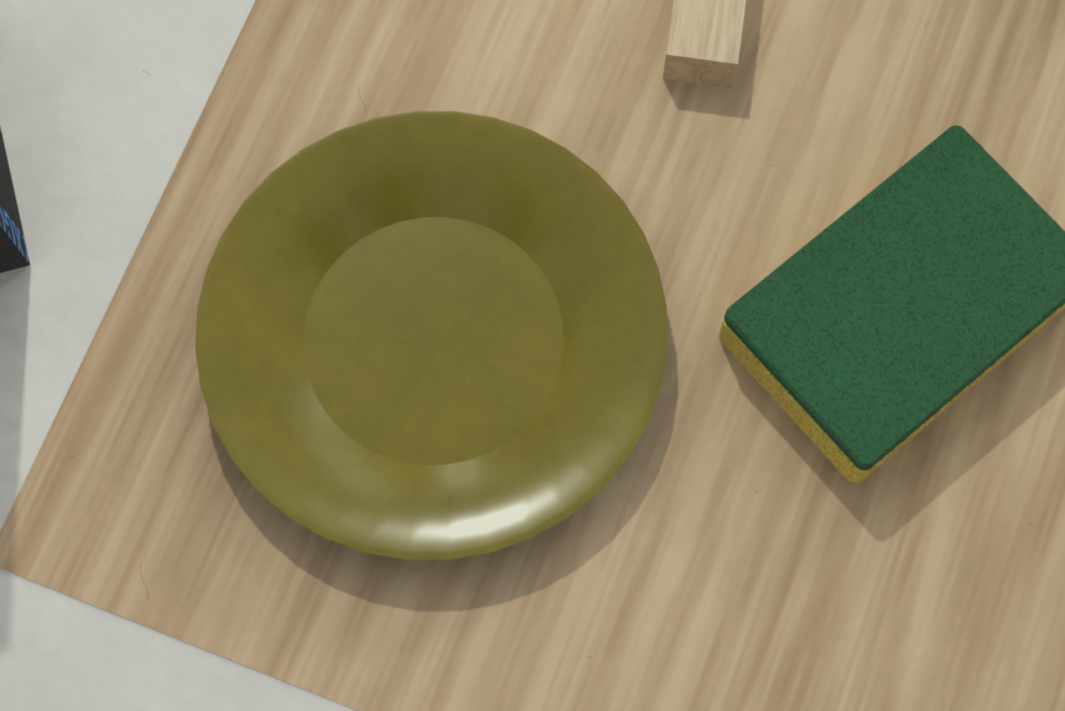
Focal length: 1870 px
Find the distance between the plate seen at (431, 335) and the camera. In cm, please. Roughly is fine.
63
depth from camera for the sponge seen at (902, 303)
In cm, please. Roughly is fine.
61
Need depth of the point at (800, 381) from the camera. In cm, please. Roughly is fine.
61
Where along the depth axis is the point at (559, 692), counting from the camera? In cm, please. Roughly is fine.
60
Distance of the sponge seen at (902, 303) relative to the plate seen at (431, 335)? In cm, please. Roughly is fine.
16
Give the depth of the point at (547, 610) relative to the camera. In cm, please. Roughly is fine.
61
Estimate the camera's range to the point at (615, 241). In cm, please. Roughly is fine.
63
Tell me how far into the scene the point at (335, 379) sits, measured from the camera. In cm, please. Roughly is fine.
63
